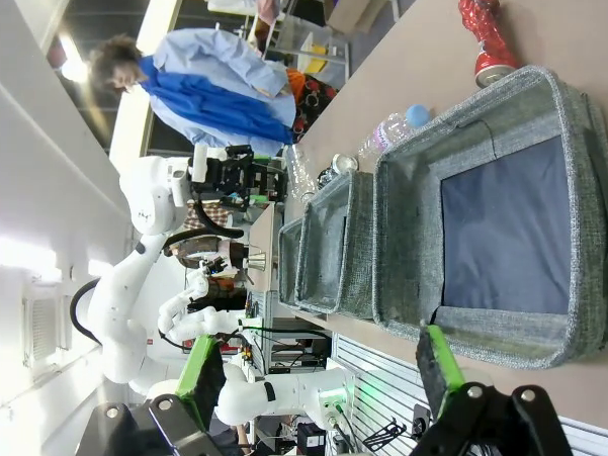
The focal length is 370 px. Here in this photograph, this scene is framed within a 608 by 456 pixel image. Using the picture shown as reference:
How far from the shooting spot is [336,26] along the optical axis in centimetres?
248.5

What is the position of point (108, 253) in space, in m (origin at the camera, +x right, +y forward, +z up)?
(-2.702, 4.565, -0.331)

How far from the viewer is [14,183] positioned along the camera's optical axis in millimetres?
2027

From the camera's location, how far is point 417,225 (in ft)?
1.549

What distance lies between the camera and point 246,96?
1305 mm

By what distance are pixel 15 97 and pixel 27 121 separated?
0.968ft

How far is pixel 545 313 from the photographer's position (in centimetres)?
27.4

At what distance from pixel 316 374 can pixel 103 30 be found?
5.724 metres

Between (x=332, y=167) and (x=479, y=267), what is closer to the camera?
(x=479, y=267)

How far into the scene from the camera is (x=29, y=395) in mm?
1977

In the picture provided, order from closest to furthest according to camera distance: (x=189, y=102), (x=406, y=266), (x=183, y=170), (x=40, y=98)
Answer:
(x=406, y=266)
(x=183, y=170)
(x=189, y=102)
(x=40, y=98)

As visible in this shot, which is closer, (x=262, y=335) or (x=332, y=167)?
(x=332, y=167)

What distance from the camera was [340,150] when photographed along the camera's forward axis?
0.866m

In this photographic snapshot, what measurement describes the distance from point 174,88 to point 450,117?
121.7cm

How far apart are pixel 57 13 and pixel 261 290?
13.250ft

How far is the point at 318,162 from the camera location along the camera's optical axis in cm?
104.0

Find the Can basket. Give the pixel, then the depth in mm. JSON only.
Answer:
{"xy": [402, 245], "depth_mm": 466}

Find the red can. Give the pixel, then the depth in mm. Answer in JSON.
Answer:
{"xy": [486, 32], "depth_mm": 321}

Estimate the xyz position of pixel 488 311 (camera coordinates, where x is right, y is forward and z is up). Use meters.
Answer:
(0.197, 0.350, -0.089)
